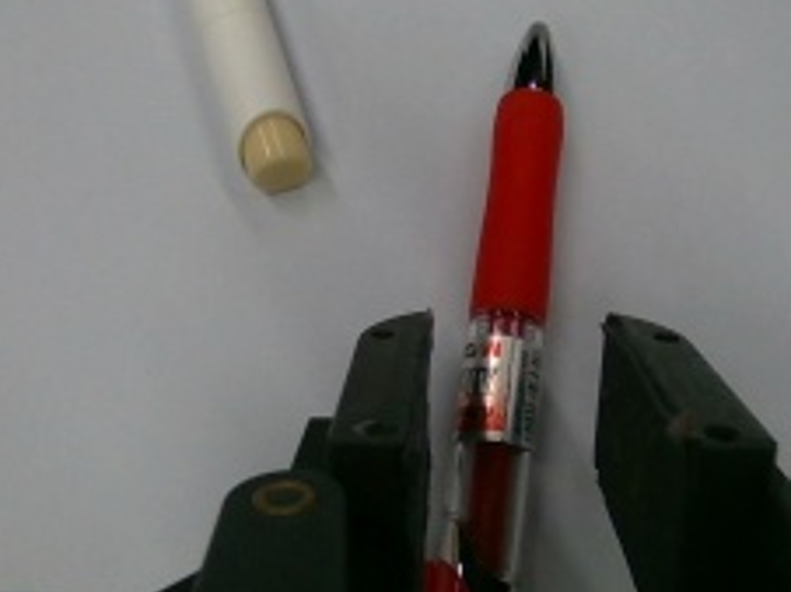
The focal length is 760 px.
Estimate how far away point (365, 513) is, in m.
0.071
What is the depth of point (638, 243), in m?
0.125
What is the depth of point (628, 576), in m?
0.109
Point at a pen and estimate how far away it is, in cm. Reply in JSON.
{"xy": [264, 117], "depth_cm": 12.1}
